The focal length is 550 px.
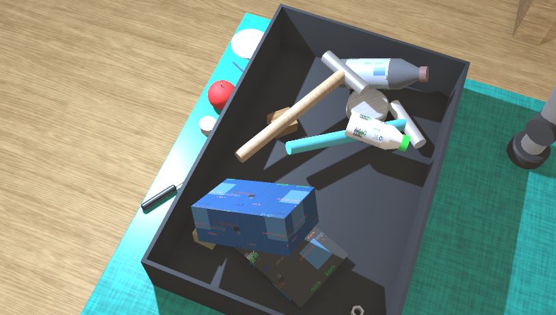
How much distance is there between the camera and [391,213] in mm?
1033

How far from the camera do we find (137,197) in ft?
6.404

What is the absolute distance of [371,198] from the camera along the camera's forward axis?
1.047m

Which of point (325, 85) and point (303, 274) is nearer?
point (303, 274)

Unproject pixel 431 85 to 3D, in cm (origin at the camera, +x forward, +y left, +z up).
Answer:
(115.9, -32.4, 15.1)

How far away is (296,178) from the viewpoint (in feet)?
3.491

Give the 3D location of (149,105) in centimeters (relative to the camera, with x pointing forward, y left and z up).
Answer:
(215.4, 50.5, 20.5)

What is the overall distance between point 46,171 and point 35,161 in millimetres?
64

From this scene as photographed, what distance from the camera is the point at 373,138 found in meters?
1.012

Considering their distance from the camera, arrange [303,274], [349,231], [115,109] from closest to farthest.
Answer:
[303,274] → [349,231] → [115,109]

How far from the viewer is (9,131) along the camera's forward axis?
2071 millimetres

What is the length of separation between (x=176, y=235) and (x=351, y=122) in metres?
0.376

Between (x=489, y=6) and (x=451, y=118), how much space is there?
1730 mm

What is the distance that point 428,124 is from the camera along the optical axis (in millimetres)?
1138

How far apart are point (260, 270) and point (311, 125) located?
0.329 m

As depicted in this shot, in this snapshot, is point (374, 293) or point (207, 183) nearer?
point (374, 293)

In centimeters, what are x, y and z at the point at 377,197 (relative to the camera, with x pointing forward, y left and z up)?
(104.9, -19.0, -7.7)

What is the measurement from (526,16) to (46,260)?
2.077 metres

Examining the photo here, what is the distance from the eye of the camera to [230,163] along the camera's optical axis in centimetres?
107.6

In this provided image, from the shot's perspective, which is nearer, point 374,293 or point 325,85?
point 374,293

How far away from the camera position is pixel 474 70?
2299 mm

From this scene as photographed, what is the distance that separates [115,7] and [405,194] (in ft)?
5.944

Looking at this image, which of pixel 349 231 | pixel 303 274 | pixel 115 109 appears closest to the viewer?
pixel 303 274
